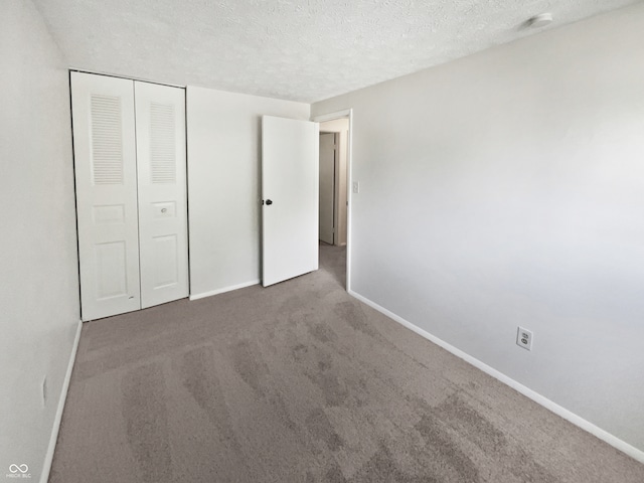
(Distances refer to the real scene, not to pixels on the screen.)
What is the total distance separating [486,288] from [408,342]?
2.41 ft

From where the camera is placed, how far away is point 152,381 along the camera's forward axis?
203cm

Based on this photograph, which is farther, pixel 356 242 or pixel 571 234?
pixel 356 242

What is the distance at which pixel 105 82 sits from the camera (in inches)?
103

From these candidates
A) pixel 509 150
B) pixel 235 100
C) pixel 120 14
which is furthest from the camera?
pixel 235 100

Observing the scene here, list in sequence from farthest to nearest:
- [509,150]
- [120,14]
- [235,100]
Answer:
[235,100] > [509,150] > [120,14]

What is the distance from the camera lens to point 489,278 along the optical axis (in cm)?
216

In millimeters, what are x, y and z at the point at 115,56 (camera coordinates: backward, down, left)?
(-2240, -1253, 1403)

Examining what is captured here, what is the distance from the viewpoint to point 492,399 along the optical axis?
6.32 ft

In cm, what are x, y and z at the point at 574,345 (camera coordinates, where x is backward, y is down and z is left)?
(-178, 56, -136)

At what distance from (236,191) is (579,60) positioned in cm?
284

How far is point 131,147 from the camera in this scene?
280 cm

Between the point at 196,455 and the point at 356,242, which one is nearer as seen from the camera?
the point at 196,455

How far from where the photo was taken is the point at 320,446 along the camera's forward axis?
1.58m

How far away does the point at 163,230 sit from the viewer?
3.09 m

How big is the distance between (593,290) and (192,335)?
262cm

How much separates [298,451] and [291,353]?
841 millimetres

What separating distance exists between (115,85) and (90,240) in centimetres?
128

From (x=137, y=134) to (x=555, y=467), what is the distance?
3.52 metres

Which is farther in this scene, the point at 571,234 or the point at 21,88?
the point at 571,234

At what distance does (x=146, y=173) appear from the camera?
290 centimetres

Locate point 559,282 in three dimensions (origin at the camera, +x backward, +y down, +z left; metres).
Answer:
(-1.81, 0.22, -1.30)

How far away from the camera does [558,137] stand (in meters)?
1.74
